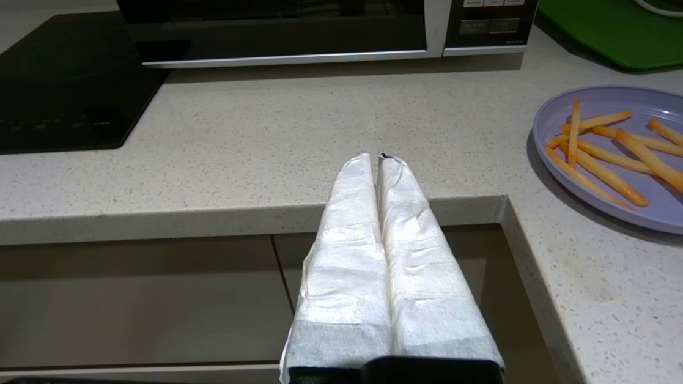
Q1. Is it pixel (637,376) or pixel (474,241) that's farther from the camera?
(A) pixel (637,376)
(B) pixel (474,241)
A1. (B)

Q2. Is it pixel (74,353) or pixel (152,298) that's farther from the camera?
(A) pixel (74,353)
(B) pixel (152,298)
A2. (A)

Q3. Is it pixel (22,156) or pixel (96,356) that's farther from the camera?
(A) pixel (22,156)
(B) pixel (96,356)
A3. (B)

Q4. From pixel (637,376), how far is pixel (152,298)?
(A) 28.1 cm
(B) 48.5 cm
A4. (B)

